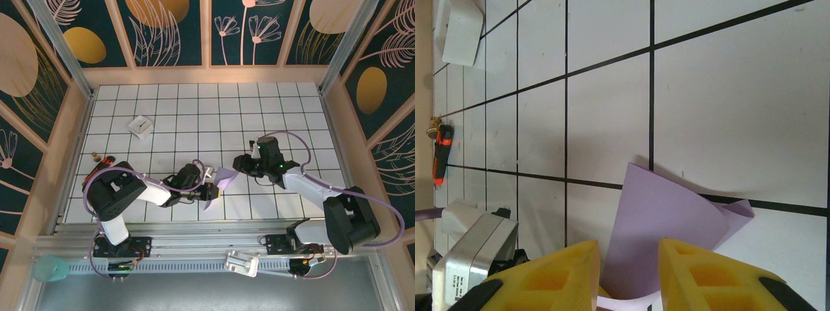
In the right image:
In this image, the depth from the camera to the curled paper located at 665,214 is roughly 170 millimetres.
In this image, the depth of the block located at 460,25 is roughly 360 millimetres.
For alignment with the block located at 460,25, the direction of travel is left.
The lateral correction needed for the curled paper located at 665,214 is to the right.
